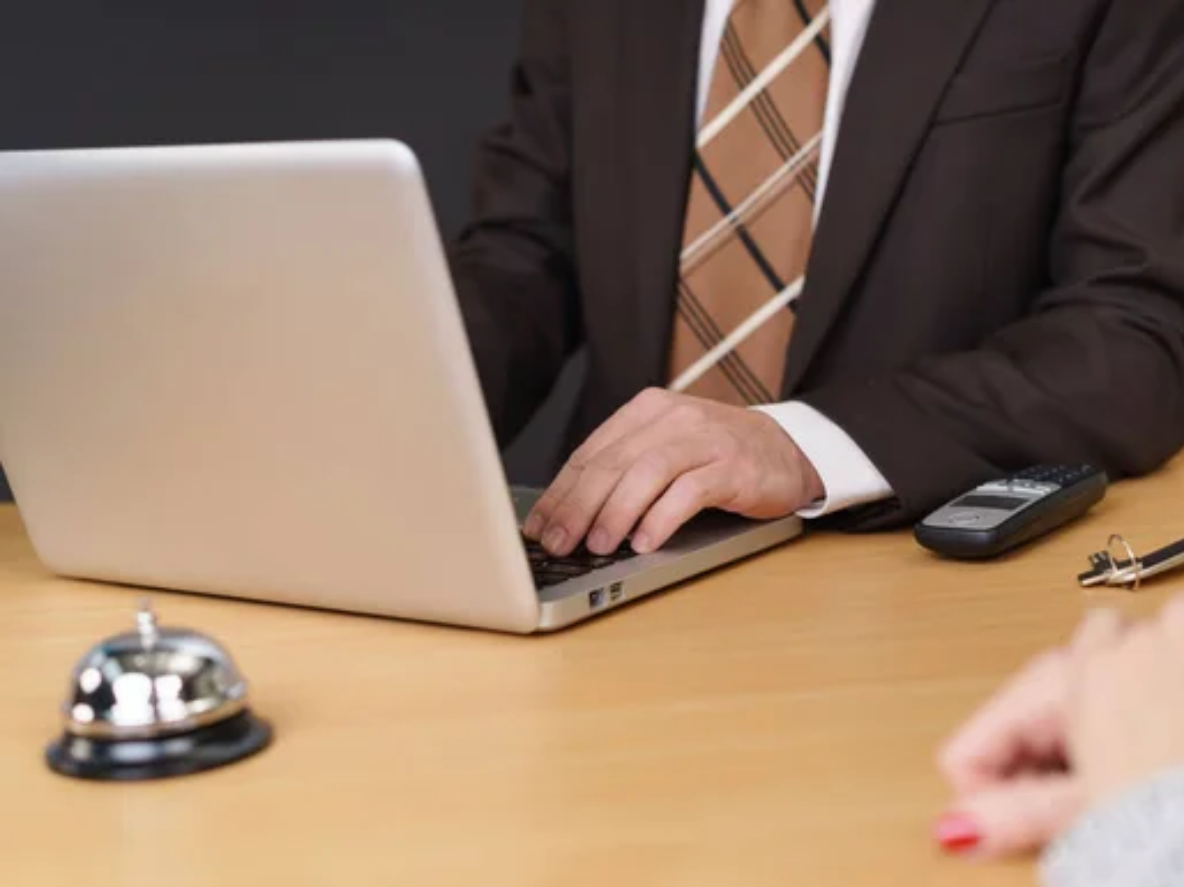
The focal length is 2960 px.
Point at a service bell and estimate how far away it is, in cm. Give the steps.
Location: (155, 708)
Opposite edges: (65, 722), (247, 694)
Span in pixels = sqrt((247 - 65)^2 + (722 - 694)^2) = 184 px
True span: about 7.3 cm
Depth = focal length * true span / span in pixels = 2960 * 7.3 / 184 = 117.4 cm
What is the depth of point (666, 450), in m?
1.465
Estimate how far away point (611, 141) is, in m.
1.926
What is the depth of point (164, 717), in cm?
116.3
